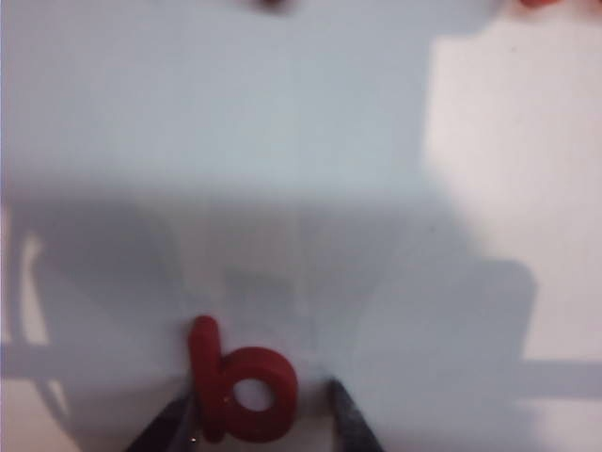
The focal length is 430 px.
Is the gap between the camera and the surface at (270, 285) smaller than 0.05 metres?
A) No
B) Yes
Answer:
A
The red looped magnet at (239, 387) — depth?
A) 0.094 metres
B) 0.044 metres
Answer:
A
What depth would a depth sensor at the camera report for the surface at (151, 250)?
A) 0.086 metres
B) 0.045 metres
Answer:
A
